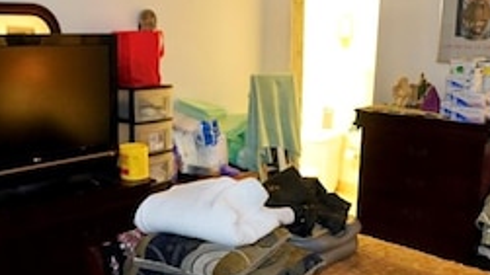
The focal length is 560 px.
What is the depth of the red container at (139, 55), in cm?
312.3
